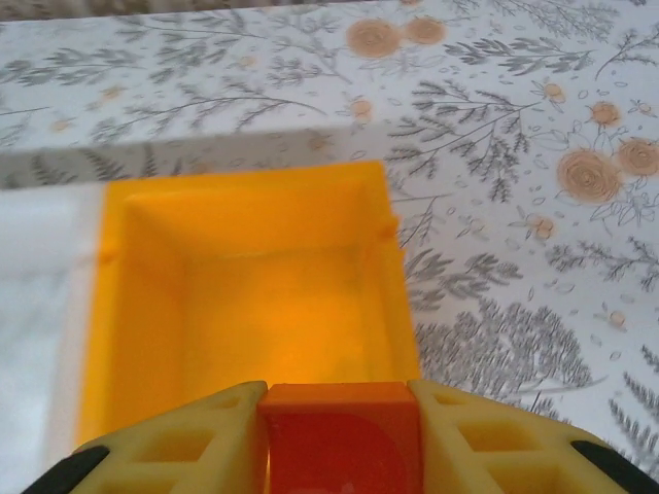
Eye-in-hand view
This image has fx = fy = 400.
Prompt: I want to know how far the orange lego seen at (340,442) is from the camera.
Response: around 7.9 centimetres

Prompt: Pick the farther one: the spot at pixel (365,200) or the spot at pixel (49,414).
Response: the spot at pixel (49,414)

Prompt: Along the viewing direction, how far away is the orange-yellow bin seen at (248,179)?
Response: around 17.0 centimetres

